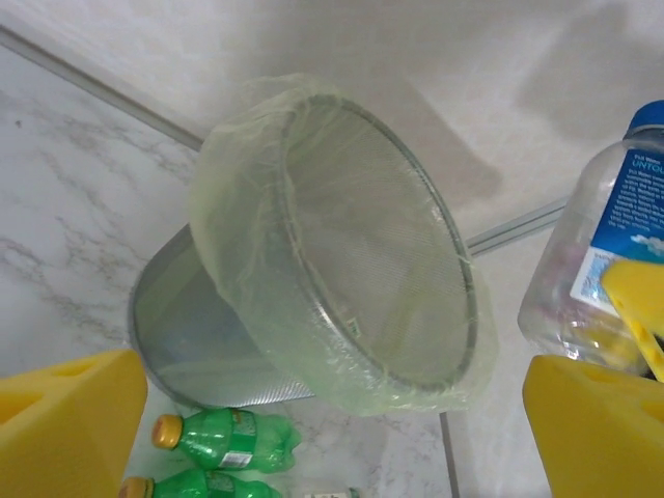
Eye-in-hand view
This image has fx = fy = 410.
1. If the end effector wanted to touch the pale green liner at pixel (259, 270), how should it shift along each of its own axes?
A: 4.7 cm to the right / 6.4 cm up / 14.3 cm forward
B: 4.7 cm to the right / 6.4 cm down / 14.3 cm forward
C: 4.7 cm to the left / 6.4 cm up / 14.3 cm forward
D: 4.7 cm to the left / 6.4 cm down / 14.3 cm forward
D
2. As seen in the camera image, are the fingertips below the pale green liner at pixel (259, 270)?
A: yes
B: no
A
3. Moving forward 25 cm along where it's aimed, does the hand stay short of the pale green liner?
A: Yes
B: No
B
